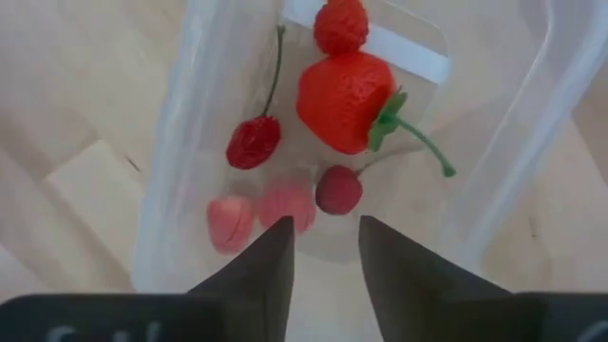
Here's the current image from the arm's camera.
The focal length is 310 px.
[request] Could you tell me how far to the left or right the round dark red berry at x=338, y=190 is from the fingers (inches)? Return JSON. Count right as positive.
[reply] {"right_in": 0.3}
[request] The smaller red berry at x=339, y=25 is how far from the camera (inches)? Return JSON.
[reply] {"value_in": 4.8}
[request] Is the round dark red berry at x=338, y=190 beyond where the jaws end up after a 3.4in advance along their pointing direction? Return JSON.
[reply] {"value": false}
[request] Relative to my gripper, is the stem on the left or the right? Return JSON.
[reply] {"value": "left"}
